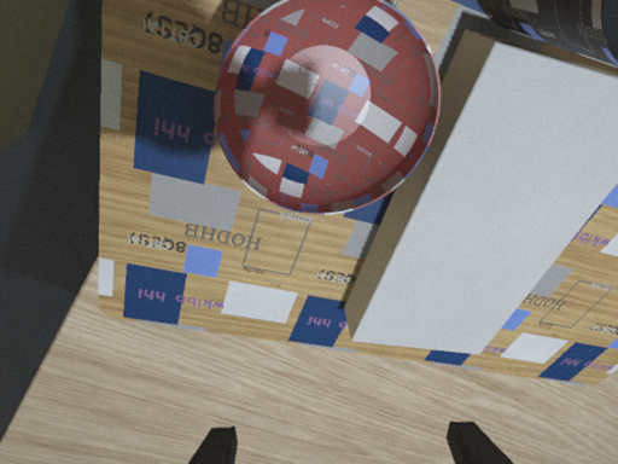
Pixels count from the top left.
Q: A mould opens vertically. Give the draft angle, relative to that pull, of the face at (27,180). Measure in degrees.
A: about 90 deg
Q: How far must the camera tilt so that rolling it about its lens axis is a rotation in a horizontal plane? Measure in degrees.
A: about 37 deg
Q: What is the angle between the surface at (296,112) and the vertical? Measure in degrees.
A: about 90 deg
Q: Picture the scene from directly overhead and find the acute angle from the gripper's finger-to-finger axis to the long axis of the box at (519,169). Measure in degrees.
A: about 75 deg
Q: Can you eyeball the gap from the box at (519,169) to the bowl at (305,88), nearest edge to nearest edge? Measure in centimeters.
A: about 1.2 cm
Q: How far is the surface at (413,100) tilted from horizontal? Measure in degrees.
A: about 51 deg
